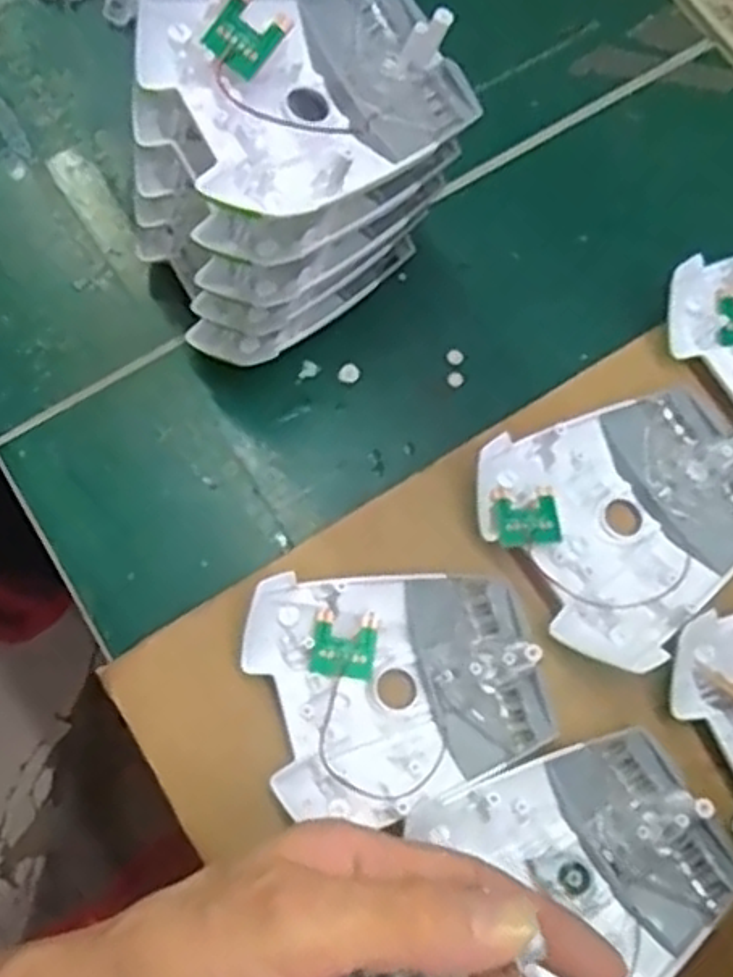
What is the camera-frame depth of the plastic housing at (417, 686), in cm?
36.3
